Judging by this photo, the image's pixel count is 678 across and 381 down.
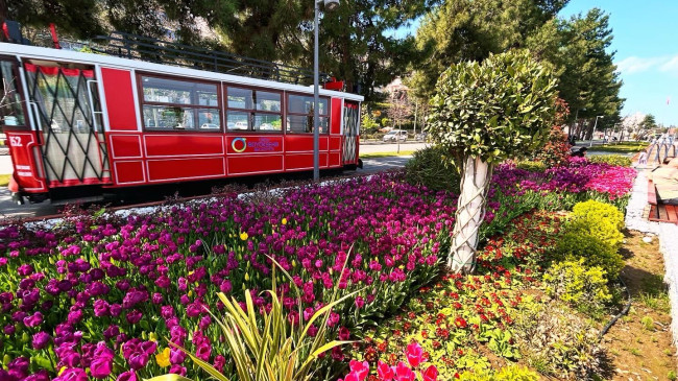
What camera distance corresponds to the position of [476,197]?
3.45 m

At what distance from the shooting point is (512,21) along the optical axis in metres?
19.0

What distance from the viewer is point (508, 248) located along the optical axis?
416 cm

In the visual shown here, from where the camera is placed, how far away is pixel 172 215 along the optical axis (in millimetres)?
3717

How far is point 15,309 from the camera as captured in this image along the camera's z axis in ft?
6.63

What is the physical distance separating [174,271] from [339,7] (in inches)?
459

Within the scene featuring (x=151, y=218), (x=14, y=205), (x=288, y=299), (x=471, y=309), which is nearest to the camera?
(x=288, y=299)

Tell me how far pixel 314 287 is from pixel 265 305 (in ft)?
1.56

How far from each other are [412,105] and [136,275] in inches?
1877

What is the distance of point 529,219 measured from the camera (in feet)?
17.9

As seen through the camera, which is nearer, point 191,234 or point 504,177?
point 191,234

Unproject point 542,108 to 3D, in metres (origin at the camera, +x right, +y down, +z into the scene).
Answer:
(2.15, -0.87, 2.97)

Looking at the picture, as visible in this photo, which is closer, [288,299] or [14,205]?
[288,299]

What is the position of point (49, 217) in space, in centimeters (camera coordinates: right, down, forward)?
(-454, 43, 442)

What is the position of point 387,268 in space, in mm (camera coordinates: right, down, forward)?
(507, 818, 2943)

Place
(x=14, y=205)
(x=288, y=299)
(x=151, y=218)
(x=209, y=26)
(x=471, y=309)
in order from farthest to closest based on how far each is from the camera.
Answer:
(x=209, y=26) → (x=14, y=205) → (x=151, y=218) → (x=471, y=309) → (x=288, y=299)

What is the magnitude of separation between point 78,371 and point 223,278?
4.19ft

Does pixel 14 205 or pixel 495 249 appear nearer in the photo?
pixel 495 249

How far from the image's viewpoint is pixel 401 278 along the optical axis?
2.57 metres

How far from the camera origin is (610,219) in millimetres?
4152

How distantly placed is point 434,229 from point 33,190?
6913mm

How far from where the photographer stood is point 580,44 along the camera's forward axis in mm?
28719

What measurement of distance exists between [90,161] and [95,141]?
1.29 ft
